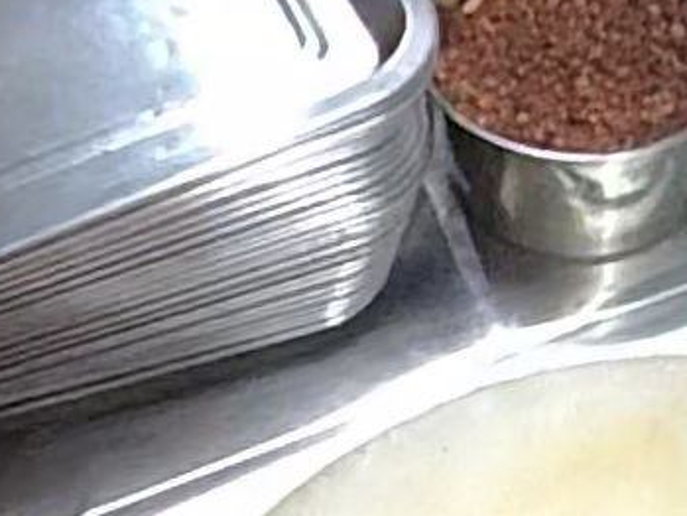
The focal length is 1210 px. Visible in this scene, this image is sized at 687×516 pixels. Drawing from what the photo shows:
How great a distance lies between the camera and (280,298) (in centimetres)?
52.9

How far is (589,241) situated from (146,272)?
20.6cm

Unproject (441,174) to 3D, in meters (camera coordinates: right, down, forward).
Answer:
(0.048, -0.040, 0.583)

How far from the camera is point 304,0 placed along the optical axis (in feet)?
1.694

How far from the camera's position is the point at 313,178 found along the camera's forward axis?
1.570 feet

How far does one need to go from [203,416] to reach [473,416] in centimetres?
15.4

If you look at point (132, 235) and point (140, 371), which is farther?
point (140, 371)

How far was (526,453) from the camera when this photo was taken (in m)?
0.480

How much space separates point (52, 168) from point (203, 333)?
100mm

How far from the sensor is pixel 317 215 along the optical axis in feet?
1.624

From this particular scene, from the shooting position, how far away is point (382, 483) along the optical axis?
480 millimetres

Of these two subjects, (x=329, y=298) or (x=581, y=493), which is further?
(x=329, y=298)

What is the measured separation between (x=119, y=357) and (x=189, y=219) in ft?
0.293

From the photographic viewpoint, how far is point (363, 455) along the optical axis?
48.4 cm

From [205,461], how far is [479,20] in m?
0.247

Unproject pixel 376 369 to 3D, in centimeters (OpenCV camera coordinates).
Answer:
(1.6, 5.3, 57.7)

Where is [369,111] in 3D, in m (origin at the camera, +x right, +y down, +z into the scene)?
(0.010, -0.056, 0.463)

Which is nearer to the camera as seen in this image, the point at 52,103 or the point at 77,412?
the point at 52,103

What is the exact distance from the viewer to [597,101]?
55.4 centimetres

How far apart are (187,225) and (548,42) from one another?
201 mm

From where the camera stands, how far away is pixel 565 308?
1.847 feet
